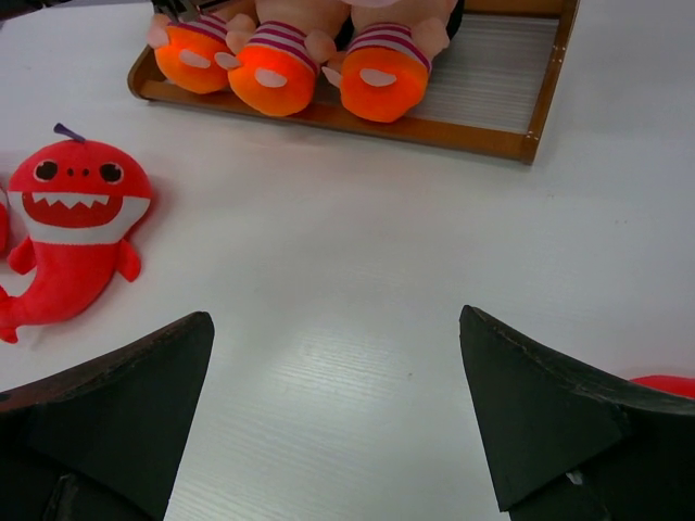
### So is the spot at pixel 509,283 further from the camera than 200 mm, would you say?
Yes

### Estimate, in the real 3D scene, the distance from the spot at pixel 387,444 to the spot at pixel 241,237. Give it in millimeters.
244 mm

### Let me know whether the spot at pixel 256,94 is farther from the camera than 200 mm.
Yes

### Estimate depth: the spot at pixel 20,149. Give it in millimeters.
595 mm

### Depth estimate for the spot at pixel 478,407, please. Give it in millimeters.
128 mm

